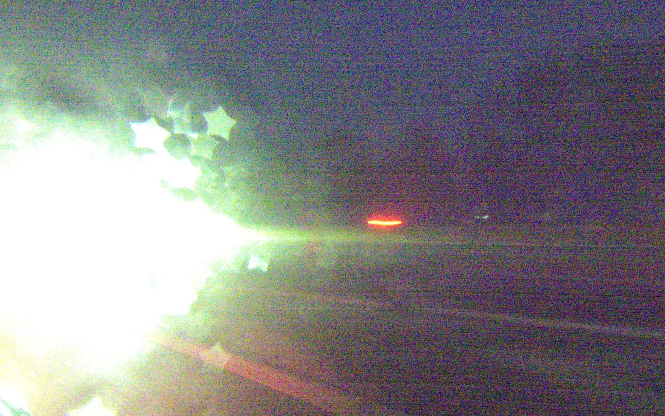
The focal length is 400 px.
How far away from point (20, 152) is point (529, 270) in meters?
9.27

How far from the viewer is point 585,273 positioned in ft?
27.9

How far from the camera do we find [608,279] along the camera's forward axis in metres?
7.83

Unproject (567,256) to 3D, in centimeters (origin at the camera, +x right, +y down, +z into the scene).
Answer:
(674, 136, 1149)

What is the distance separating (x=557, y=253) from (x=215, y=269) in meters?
10.1

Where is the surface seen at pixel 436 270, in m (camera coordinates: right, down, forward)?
(2.44, 1.44, 9.44)

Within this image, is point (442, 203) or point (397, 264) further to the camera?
point (442, 203)

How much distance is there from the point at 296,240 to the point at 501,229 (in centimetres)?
1019

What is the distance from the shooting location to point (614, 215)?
1489 cm

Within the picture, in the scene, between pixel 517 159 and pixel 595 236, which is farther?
pixel 517 159

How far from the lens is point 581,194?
47940mm

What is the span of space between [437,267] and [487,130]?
4269cm

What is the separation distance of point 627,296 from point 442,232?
466 inches

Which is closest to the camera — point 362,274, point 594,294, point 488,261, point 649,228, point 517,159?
point 594,294

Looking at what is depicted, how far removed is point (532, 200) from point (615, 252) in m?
40.0

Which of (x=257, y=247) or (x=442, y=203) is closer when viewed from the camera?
(x=257, y=247)

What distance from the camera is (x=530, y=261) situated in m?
10.3

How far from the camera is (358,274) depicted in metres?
9.57

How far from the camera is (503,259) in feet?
35.8

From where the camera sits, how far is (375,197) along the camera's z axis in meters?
1.77

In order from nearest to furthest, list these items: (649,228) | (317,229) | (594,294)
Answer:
1. (594,294)
2. (649,228)
3. (317,229)

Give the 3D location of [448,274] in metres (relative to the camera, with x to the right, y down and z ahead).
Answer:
(2.57, 1.45, 8.96)

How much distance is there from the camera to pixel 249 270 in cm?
1079
